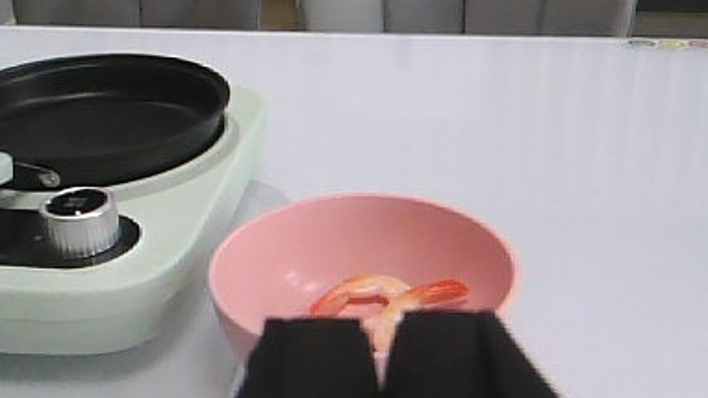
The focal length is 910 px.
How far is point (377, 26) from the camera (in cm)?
134.1
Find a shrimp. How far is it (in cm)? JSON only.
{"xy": [442, 293], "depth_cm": 41.9}
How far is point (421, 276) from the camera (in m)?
0.44
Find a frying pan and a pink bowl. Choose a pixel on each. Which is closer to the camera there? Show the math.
Frying pan: at (99, 119), depth ≈ 55.6 cm
Pink bowl: at (304, 247), depth ≈ 44.1 cm
Comparison: 44.1 < 55.6
Closer: pink bowl
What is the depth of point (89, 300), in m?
0.38
